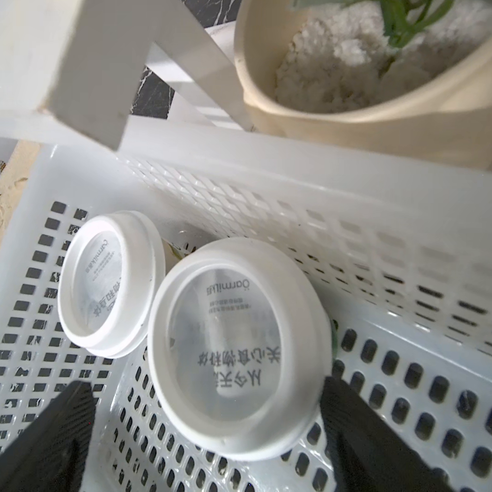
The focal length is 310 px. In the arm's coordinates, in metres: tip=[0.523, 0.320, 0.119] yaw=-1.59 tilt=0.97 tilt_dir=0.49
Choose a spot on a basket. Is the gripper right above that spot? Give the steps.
Basket: at (487, 282)
Where the gripper would land: (235, 388)
Offset right in the picture ≈ 0.072 m
Offset up in the picture ≈ 0.027 m
Picture right, in the arm's axes = (cos(yaw), sin(yaw)) = (cos(-1.59), sin(-1.59)) = (-0.019, -1.000)
Picture up, in the arm's axes = (-sin(yaw), cos(yaw)) = (1.000, -0.019)
Move = offset right × picture right + offset up × picture up = 0.072 × (-0.019, -1.000) + 0.027 × (1.000, -0.019) = (0.026, -0.073) m
Goal = tip + move = (0.523, 0.320) + (0.026, -0.073) = (0.549, 0.247) m
Distance to move = √(0.026² + (-0.073)²) = 0.077 m
Lined up (within 0.02 m)? 0.077 ≥ 0.02, so no
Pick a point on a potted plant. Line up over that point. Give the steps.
Potted plant: at (407, 70)
Where the gripper would land: (235, 388)
Offset right in the picture ≈ 0.068 m
Offset up in the picture ≈ 0.102 m
Picture right, in the arm's axes = (cos(yaw), sin(yaw)) = (cos(-1.59), sin(-1.59)) = (-0.019, -1.000)
Picture up, in the arm's axes = (-sin(yaw), cos(yaw)) = (1.000, -0.019)
Move = offset right × picture right + offset up × picture up = 0.068 × (-0.019, -1.000) + 0.102 × (1.000, -0.019) = (0.101, -0.070) m
Goal = tip + move = (0.523, 0.320) + (0.101, -0.070) = (0.624, 0.250) m
Distance to move = √(0.101² + (-0.070)²) = 0.123 m
Lined up already (within 0.02 m)? 0.123 ≥ 0.02, so no
